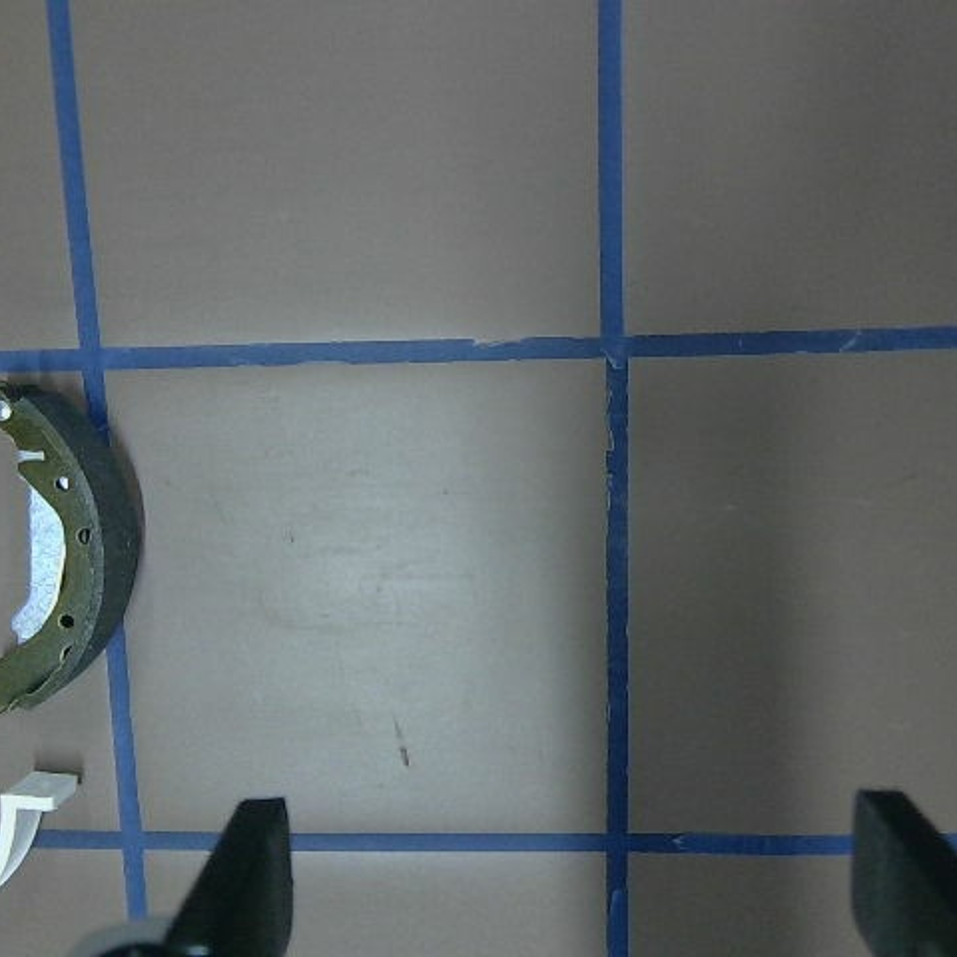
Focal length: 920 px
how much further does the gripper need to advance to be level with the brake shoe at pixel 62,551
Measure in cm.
26.7cm
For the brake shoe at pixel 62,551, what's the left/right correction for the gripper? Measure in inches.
8.4in to the left
